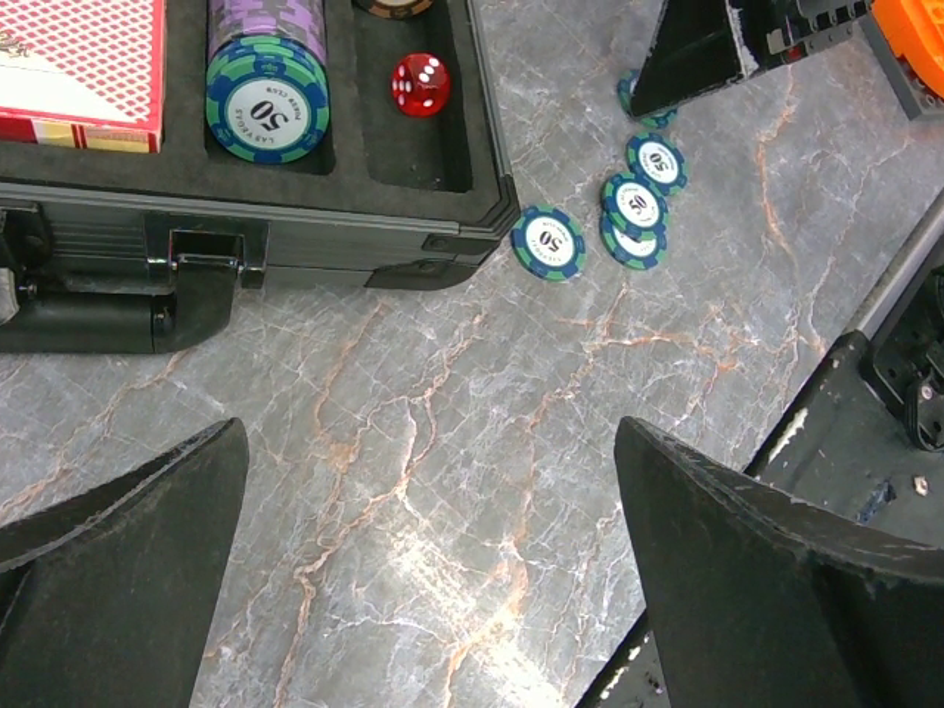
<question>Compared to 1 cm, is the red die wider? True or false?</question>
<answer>true</answer>
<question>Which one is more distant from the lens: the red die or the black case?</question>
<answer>the red die</answer>
